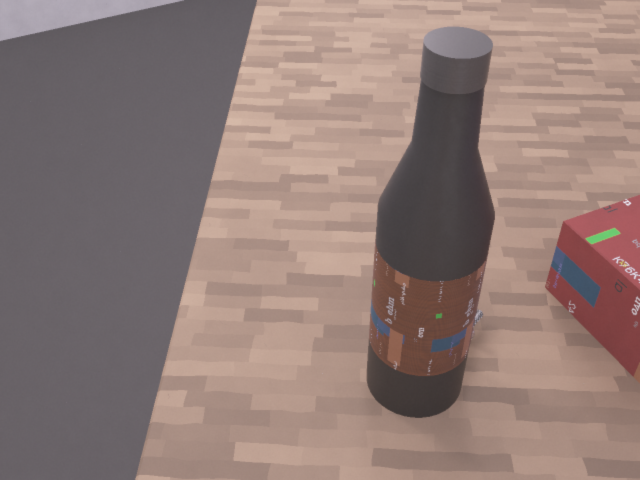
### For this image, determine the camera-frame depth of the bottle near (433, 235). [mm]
370 mm

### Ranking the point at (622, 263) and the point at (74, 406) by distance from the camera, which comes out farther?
the point at (74, 406)

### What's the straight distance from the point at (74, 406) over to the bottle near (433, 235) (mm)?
1289 mm

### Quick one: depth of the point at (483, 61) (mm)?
326 mm

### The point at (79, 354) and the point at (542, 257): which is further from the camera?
the point at (79, 354)

